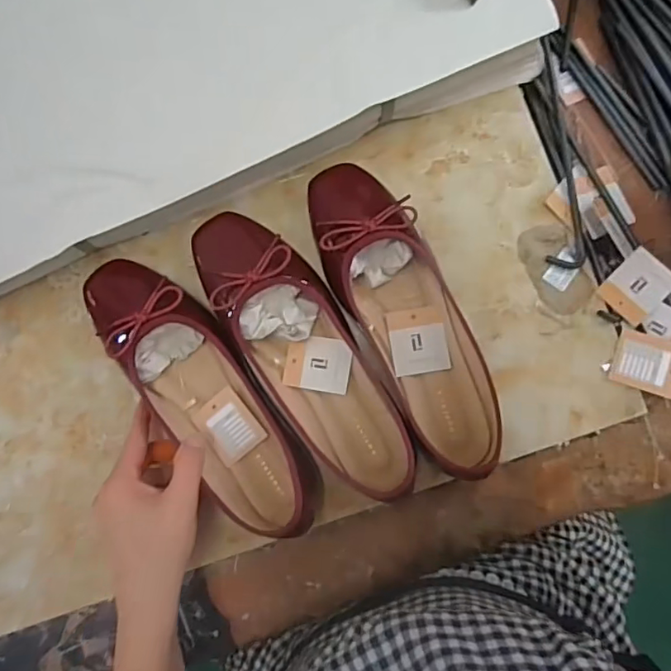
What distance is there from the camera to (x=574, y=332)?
442mm

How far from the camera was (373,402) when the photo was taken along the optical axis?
42.7 cm

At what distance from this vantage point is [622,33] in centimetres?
47.0

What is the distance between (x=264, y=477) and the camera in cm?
42.3

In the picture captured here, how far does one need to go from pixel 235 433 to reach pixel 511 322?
23.9cm

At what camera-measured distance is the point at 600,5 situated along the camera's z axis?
47.4 centimetres

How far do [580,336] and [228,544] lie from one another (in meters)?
0.331

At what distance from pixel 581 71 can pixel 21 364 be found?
53.3cm

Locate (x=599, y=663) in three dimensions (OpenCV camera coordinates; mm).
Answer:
(127, 158, 261)

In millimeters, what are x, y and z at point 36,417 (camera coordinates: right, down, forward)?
(-255, 70, 445)

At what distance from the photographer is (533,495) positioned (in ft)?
1.441

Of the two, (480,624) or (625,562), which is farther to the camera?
(625,562)

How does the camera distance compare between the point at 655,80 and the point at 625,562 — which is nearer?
the point at 655,80

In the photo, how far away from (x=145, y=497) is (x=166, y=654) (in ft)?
0.338

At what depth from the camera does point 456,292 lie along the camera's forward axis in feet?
1.456

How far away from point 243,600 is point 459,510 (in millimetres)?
193

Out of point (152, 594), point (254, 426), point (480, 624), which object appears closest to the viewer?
point (480, 624)

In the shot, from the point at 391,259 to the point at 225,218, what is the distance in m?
0.134

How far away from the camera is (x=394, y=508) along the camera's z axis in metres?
0.441

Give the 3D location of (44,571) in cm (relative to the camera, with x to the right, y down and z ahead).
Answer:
(-24.5, 19.8, 43.3)

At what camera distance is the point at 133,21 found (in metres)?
0.427

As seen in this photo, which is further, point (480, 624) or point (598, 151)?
point (598, 151)

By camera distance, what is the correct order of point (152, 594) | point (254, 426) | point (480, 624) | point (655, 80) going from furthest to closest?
point (655, 80) > point (254, 426) > point (152, 594) > point (480, 624)
